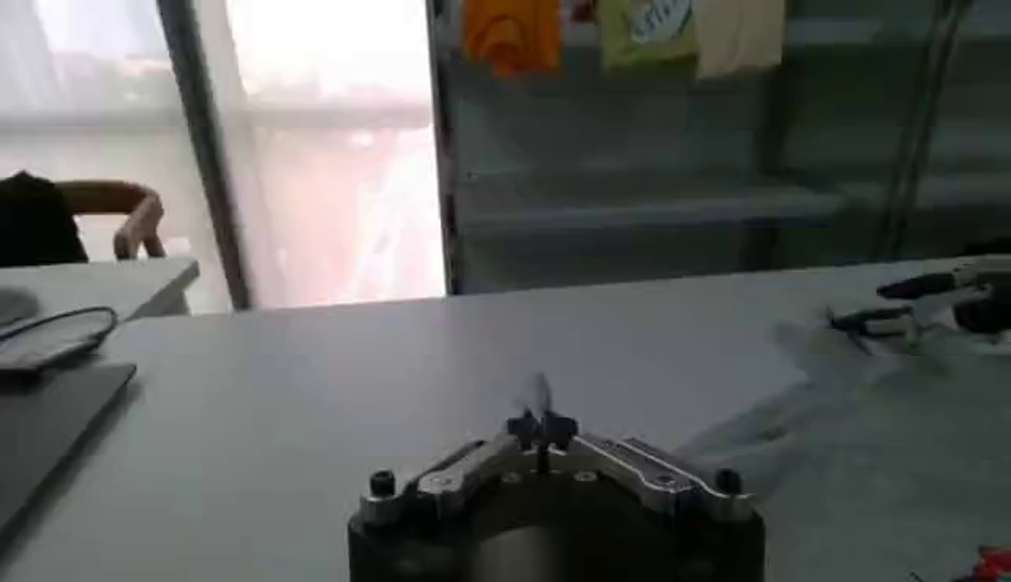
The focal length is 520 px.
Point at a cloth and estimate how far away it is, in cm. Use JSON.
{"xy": [511, 27], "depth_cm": 94.9}
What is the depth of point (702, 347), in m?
0.464
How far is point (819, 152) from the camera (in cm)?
128.8
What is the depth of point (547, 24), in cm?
96.6
